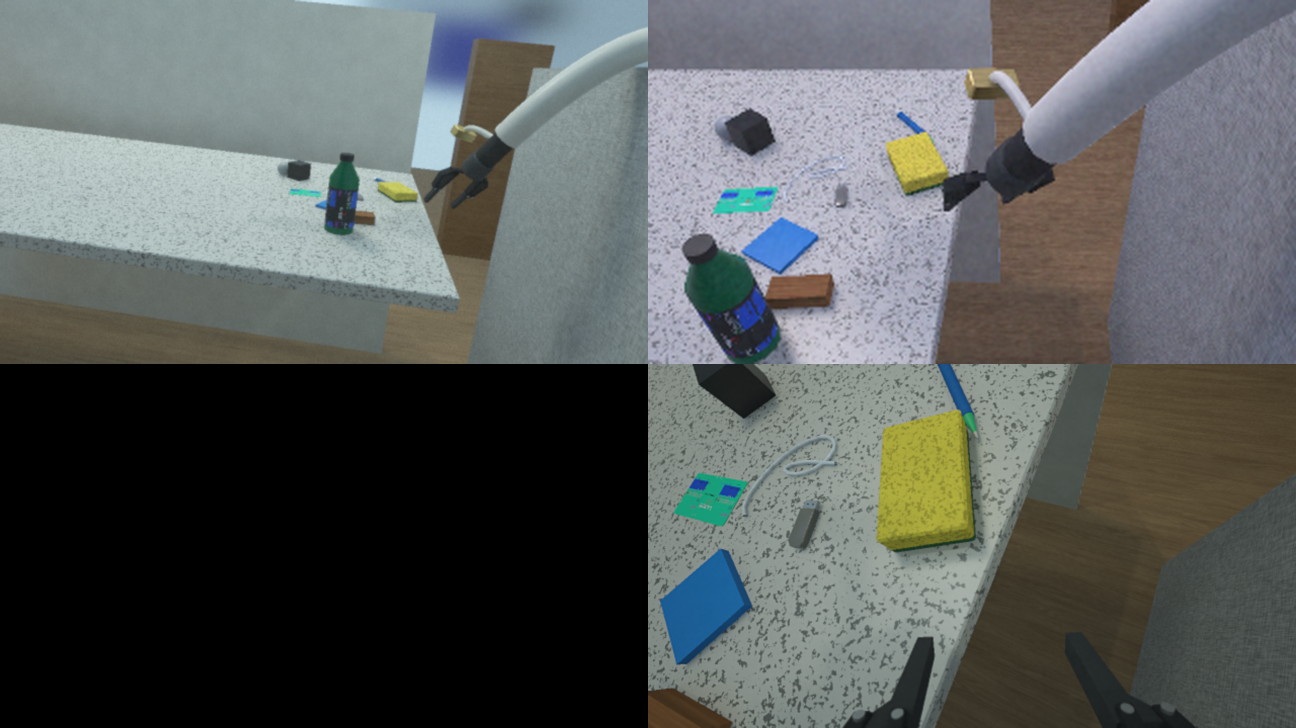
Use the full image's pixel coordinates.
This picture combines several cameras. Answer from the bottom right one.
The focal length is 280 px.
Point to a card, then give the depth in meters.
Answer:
[710, 498], 0.307 meters

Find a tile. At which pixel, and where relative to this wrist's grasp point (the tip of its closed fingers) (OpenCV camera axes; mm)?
[703,606], offset (-256, -5, 84)

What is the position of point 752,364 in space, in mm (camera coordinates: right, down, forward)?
(-267, -220, 338)

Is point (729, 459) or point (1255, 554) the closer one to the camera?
point (729, 459)

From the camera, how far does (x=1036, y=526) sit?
3.627 ft

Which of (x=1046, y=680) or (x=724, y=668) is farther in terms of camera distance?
(x=1046, y=680)

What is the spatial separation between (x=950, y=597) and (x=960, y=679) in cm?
89.0

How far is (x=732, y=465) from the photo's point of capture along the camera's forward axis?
319mm

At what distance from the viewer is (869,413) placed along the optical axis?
0.29 metres

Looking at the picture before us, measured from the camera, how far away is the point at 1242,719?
1.279ft

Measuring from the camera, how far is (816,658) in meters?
0.21

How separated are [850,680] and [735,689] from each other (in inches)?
4.09

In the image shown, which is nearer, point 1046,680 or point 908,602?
point 908,602

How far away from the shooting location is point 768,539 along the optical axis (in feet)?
0.88

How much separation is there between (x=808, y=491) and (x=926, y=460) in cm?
13.9

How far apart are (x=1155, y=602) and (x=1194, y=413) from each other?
31.26 inches

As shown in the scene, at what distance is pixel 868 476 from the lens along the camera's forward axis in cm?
26.5

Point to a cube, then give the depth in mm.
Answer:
(735, 385), 317 mm

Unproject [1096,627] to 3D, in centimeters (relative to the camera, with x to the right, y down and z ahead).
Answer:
(42.0, 27.3, 93.6)

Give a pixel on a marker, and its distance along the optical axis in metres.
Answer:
(957, 396), 0.254 metres

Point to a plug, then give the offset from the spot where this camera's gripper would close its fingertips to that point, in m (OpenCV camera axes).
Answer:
(804, 525), offset (-0.168, -0.078, 0.088)

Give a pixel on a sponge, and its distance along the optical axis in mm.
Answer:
(926, 484), 211 mm

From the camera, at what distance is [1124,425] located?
1.16 meters
